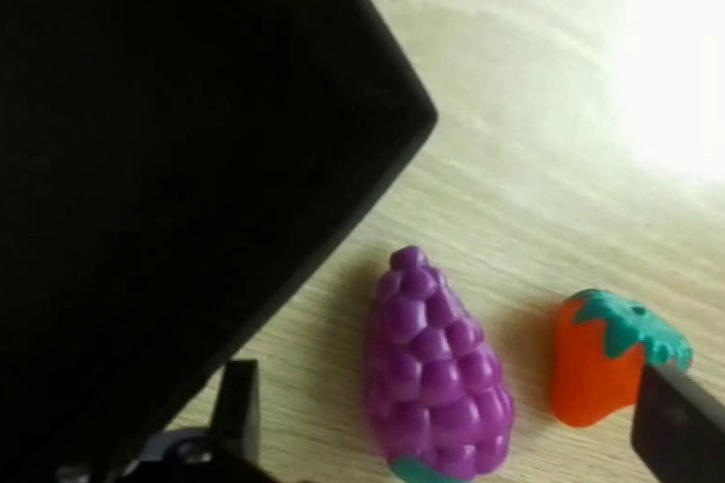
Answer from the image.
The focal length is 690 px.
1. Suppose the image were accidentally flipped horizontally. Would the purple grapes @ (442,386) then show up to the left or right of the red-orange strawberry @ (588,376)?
right
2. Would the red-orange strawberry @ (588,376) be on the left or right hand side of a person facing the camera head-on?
left
